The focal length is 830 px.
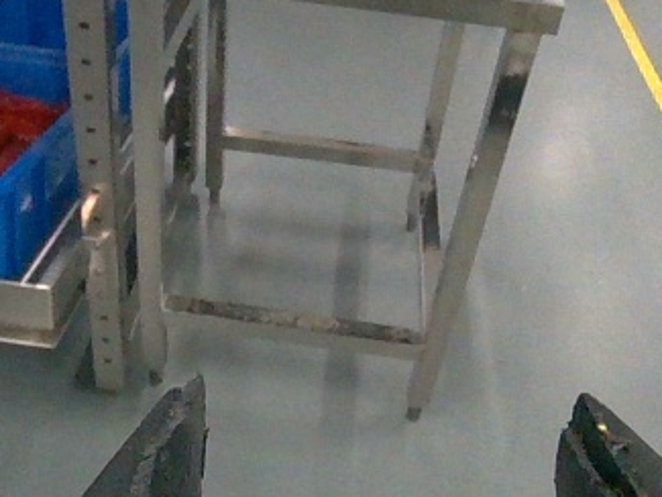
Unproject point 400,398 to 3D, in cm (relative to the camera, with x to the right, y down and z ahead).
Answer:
(12.7, 27.5, 151.5)

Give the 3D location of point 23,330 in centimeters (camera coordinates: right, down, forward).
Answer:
(-42.9, 11.6, 114.4)

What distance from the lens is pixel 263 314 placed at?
4.509 ft

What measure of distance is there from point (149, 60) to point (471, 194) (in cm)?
47.4

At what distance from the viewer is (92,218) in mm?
1177

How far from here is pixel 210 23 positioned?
1646 mm

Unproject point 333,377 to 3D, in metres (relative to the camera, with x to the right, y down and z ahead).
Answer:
(0.004, 0.240, 1.532)

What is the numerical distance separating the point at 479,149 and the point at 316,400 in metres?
0.592

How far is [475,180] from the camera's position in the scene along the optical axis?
3.762 ft

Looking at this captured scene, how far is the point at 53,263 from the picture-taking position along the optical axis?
1154mm

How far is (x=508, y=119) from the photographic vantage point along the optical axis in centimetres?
108.2

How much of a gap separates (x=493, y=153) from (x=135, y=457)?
1.073 meters

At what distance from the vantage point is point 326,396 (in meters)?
1.498

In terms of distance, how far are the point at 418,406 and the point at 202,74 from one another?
32.37 inches

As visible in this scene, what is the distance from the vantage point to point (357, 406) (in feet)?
4.868

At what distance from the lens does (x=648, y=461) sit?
8.1 cm
